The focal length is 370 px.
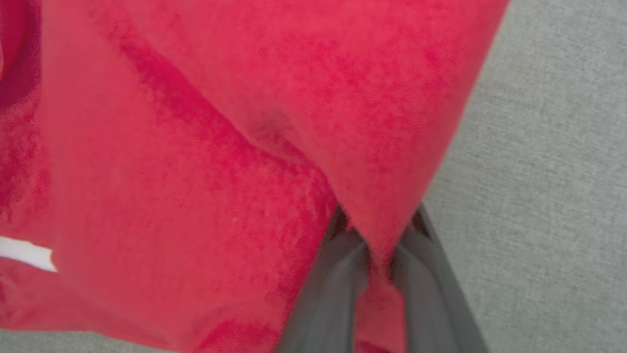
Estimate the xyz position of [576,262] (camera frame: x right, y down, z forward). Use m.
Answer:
(0.124, 0.041, 0.158)

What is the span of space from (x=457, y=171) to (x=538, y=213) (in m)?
0.044

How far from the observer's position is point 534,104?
6.58 inches

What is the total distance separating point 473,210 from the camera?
0.165 metres

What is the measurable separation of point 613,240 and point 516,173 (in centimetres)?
5.8

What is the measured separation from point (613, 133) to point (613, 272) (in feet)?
0.228

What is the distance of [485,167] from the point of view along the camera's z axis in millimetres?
166

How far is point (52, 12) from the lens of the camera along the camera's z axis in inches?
6.74

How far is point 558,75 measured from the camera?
168mm

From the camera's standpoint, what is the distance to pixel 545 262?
0.524ft

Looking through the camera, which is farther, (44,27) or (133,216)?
(44,27)

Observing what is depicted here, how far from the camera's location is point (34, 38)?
18.6 centimetres

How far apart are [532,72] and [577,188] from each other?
0.062 meters

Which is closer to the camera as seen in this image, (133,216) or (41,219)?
(133,216)

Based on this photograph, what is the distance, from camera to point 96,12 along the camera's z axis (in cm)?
16.6

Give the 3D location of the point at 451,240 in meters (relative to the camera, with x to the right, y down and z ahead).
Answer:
(0.063, 0.030, 0.165)

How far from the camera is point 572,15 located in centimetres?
17.1

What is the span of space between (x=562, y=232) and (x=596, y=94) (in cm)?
7.4

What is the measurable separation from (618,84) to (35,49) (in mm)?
285

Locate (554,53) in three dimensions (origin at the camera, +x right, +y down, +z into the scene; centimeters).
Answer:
(12.3, -6.3, 16.9)
